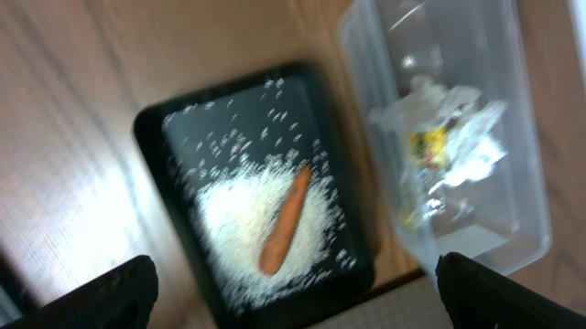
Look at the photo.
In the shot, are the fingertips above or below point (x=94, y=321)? above
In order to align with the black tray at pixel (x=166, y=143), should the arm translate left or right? left
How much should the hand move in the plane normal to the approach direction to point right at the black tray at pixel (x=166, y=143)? 13.7 cm left, 4.6 cm down
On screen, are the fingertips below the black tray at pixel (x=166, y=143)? yes
